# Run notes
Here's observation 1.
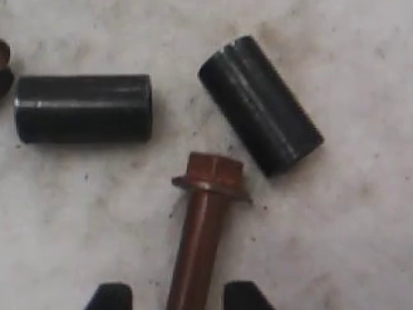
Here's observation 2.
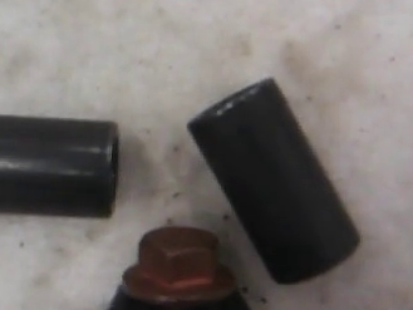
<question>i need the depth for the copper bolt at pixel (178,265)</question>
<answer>About 4.2 inches</answer>
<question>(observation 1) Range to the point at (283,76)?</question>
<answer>About 6.8 inches</answer>
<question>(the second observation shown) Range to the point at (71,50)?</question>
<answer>About 4.6 inches</answer>
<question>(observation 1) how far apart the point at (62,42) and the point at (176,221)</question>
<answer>About 2.4 inches</answer>
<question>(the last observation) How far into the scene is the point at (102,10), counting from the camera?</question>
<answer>About 4.6 inches</answer>
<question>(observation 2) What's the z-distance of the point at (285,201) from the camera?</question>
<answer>About 4.2 inches</answer>
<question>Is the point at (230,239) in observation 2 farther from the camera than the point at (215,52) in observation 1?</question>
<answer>Nope</answer>
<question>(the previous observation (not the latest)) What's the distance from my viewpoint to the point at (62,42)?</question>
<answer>About 6.8 inches</answer>
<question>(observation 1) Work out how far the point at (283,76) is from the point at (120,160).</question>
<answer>About 2.0 inches</answer>
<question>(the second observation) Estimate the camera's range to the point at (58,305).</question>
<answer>About 4.8 inches</answer>
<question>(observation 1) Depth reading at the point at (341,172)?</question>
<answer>About 6.7 inches</answer>
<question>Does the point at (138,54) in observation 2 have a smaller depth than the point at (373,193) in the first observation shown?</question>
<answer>Yep</answer>
